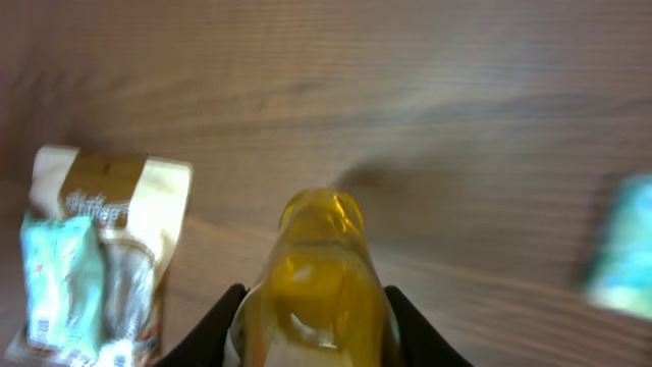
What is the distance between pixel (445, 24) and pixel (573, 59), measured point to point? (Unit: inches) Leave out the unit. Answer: 3.1
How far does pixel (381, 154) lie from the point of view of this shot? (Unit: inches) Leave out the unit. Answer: 9.4
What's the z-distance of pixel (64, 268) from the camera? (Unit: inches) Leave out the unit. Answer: 11.0
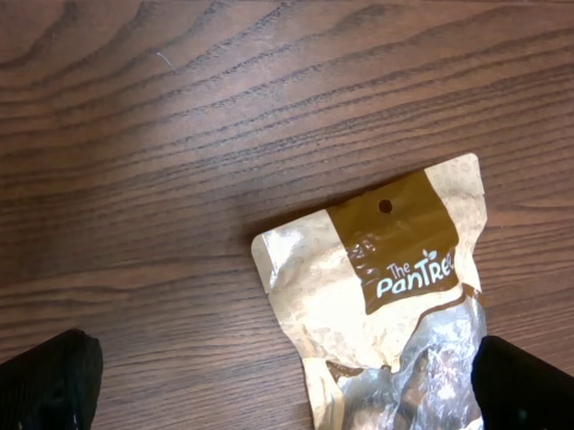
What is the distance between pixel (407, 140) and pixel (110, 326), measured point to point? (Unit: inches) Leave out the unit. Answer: 7.5
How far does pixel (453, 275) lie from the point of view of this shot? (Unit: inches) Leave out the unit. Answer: 8.3
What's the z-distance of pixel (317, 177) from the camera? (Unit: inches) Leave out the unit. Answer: 8.4
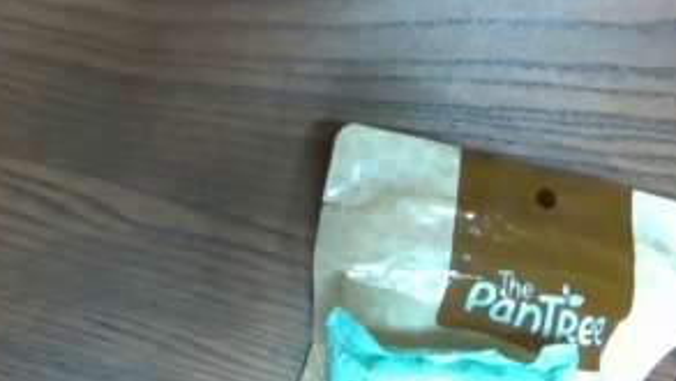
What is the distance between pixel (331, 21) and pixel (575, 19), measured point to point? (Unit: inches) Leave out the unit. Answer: 3.4
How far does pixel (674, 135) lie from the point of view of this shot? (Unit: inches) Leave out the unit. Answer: 11.0
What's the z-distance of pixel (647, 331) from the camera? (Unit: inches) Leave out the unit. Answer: 10.8
